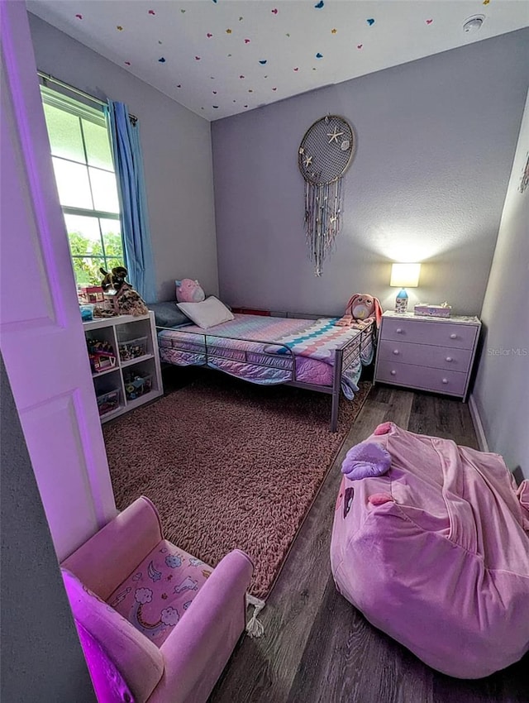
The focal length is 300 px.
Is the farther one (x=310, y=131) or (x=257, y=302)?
(x=257, y=302)

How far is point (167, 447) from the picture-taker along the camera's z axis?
201 cm

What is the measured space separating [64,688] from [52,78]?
325 cm

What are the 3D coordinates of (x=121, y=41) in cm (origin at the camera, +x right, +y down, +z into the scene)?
(-110, -237, 227)

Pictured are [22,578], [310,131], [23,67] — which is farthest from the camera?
[310,131]

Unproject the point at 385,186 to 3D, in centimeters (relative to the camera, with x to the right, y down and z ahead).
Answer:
(118, -160, 288)

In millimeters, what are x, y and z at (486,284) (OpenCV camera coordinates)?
(2000, -607, 2670)

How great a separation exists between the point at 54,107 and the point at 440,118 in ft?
10.3

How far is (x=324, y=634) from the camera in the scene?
3.29 feet

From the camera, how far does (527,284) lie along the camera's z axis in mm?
1642

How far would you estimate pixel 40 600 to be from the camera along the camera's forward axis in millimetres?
429

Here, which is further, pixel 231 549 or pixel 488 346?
pixel 488 346

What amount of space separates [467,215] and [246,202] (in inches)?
91.6

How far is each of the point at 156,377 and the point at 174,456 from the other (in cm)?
106

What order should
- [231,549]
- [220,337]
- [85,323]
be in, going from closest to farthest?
[231,549]
[85,323]
[220,337]

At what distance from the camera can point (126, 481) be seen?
1.71 m

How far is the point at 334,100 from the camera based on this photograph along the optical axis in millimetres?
2895

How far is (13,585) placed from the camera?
0.40 metres

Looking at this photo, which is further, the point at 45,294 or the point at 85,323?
the point at 85,323

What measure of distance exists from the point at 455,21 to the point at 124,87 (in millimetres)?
2646

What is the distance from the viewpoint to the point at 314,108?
2998 mm

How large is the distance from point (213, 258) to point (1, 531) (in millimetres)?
3856

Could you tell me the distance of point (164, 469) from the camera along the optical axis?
5.94ft
